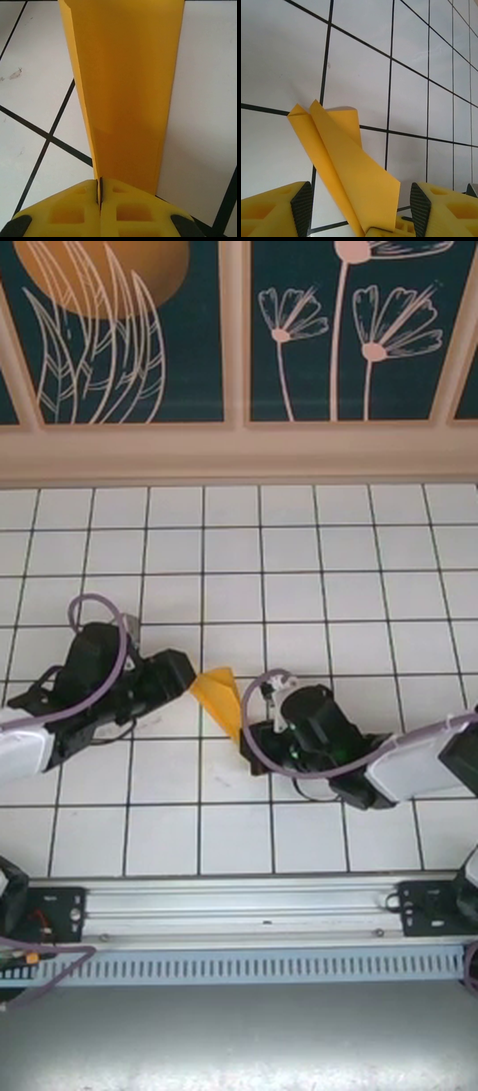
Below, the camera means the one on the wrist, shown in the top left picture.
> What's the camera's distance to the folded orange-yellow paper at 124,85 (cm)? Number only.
11.9
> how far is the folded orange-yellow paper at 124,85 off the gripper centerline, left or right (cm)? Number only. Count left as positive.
-1.3
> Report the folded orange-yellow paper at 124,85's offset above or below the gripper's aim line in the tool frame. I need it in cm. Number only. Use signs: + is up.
3.1
